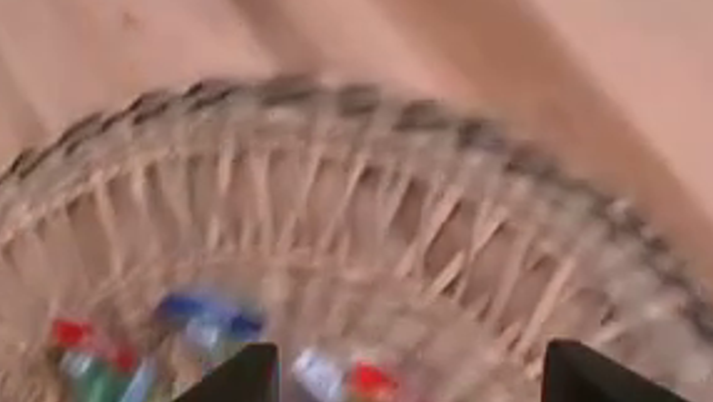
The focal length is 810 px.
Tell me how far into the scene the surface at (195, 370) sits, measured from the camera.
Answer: In camera coordinates, the surface at (195, 370) has a depth of 0.27 m.
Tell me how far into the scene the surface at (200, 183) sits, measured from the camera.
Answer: In camera coordinates, the surface at (200, 183) has a depth of 0.30 m.
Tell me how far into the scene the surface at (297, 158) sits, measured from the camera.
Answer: In camera coordinates, the surface at (297, 158) has a depth of 0.30 m.
